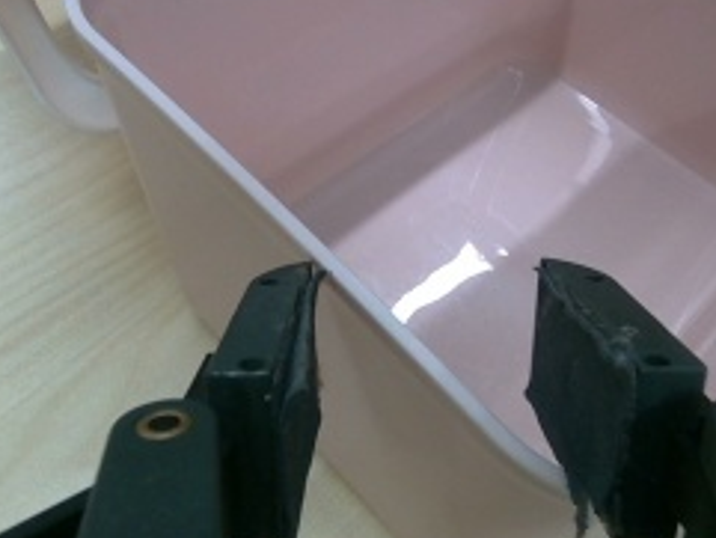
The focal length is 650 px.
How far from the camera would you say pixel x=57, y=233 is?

25.1 centimetres

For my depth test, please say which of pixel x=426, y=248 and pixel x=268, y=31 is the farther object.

Pixel x=426, y=248

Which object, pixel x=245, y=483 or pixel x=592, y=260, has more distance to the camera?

Pixel x=592, y=260

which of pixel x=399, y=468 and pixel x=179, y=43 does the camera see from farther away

Pixel x=179, y=43

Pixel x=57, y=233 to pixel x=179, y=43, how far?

11.4 centimetres

